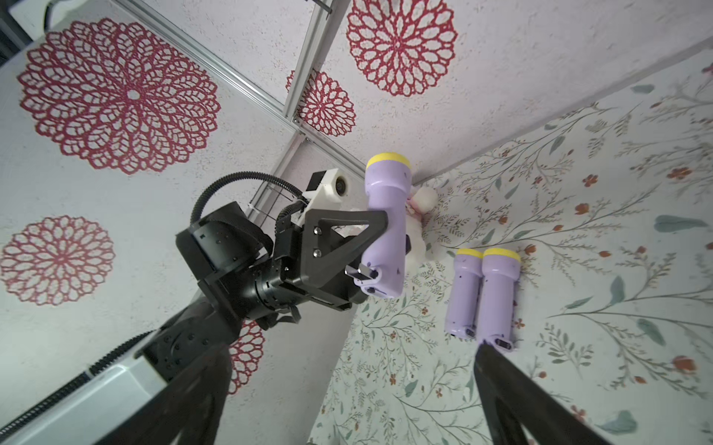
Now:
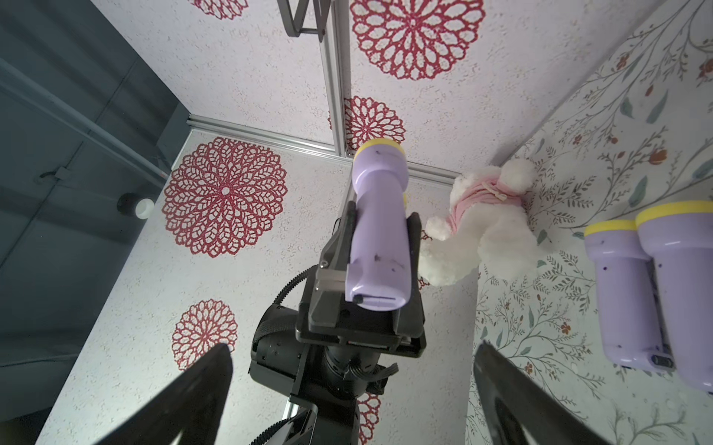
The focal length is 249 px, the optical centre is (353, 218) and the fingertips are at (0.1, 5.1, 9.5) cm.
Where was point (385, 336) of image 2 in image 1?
[338, 298]
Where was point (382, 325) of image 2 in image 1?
[339, 291]
